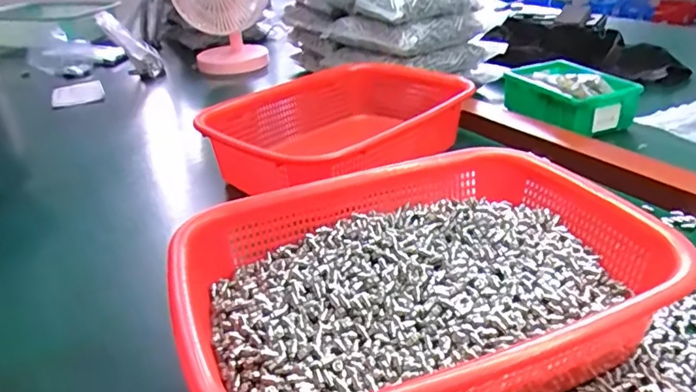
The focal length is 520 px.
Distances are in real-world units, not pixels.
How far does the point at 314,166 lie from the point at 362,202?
2.41 inches

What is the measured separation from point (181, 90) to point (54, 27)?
0.258 meters

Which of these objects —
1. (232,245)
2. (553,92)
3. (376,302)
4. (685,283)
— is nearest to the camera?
(685,283)

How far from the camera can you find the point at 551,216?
1.281 ft

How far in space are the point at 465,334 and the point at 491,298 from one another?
32mm

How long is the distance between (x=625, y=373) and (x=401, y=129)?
0.281 metres

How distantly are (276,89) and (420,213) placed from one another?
0.296 meters

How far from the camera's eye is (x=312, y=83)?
660 millimetres

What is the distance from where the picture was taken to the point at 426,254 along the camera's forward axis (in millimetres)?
363

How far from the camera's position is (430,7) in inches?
27.76

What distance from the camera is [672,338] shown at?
33.0cm

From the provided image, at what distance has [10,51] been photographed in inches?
45.34

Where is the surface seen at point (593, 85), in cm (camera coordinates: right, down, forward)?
(30.6, -13.7, 65.1)

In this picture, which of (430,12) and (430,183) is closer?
(430,183)

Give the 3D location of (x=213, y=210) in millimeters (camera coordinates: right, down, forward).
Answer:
(-95, 10, 368)

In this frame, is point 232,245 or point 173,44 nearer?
point 232,245

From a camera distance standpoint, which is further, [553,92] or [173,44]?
[173,44]

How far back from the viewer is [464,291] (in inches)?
12.75

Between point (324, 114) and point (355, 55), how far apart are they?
151 mm

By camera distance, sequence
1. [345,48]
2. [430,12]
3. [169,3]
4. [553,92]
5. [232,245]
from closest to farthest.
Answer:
[232,245]
[553,92]
[430,12]
[345,48]
[169,3]

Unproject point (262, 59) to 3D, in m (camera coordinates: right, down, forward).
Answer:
(-0.169, -0.269, 1.027)

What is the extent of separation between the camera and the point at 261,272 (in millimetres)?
360

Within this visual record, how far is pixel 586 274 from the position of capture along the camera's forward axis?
34.0cm
